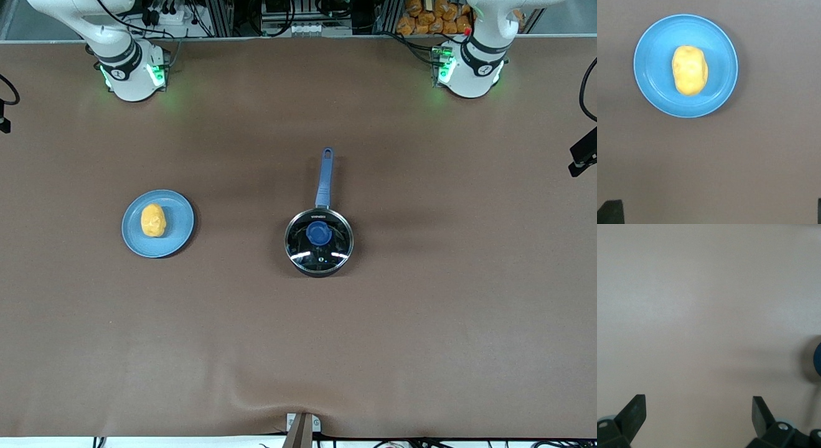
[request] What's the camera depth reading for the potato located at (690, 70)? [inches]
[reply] 23.3 inches
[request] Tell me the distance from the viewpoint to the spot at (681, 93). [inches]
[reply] 24.6 inches
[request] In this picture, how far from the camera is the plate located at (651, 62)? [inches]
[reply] 25.4 inches
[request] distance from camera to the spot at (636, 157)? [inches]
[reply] 28.2 inches
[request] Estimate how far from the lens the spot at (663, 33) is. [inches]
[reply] 24.7 inches
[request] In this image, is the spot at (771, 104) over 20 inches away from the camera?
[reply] yes
